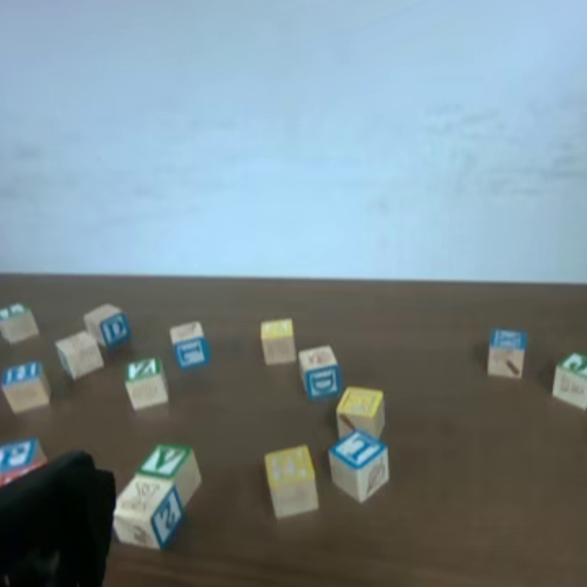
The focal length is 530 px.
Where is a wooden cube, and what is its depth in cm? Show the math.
Location: (359, 470)
Edges: (338, 442), (381, 485)
Span in pixels = sqrt((381 - 338)^2 + (485 - 442)^2) = 61 px
True span ≈ 4.3 cm
Depth = focal length * true span / span in pixels = 530 * 4.3 / 61 = 37.4 cm
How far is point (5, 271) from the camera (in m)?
0.778
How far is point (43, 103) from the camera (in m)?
0.647
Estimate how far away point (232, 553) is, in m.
0.337
